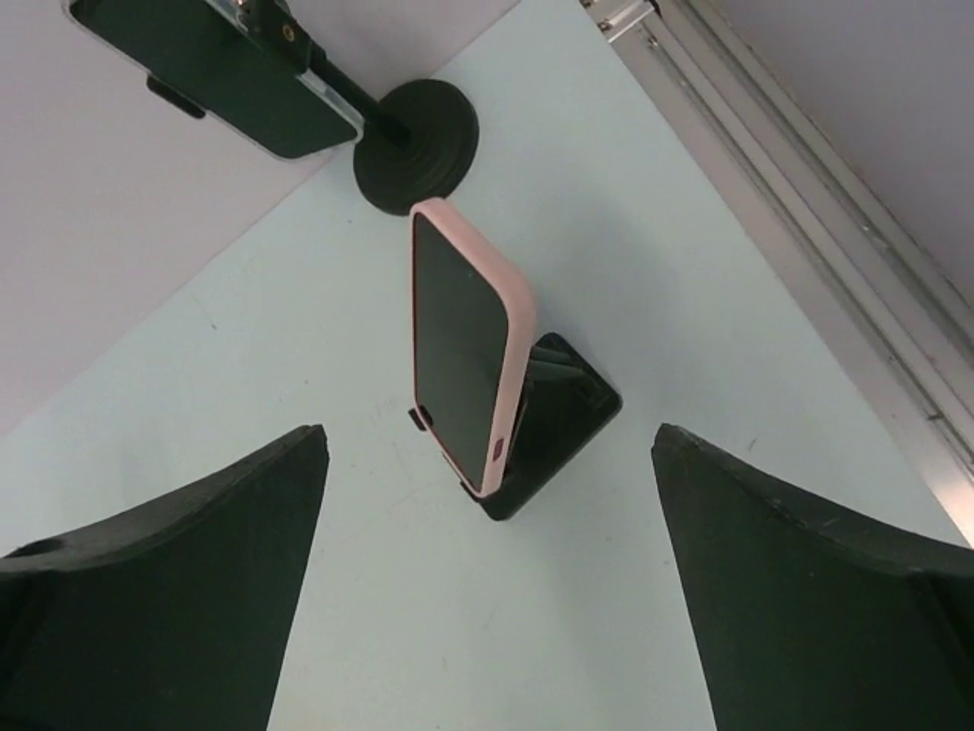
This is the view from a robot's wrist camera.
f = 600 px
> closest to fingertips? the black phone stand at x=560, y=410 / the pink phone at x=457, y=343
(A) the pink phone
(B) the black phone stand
A
